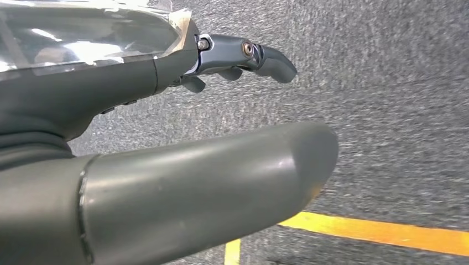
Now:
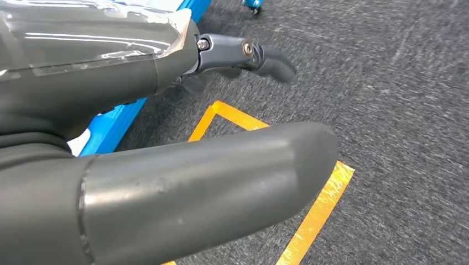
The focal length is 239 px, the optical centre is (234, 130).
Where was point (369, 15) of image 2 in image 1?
out of view
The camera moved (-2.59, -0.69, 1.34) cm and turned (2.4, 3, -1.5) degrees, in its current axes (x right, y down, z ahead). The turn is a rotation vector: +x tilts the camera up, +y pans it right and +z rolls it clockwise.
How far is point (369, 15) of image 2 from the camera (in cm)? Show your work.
Same point in image 1: out of view, so can't triangulate
Depth by eye ~ 42.5 cm
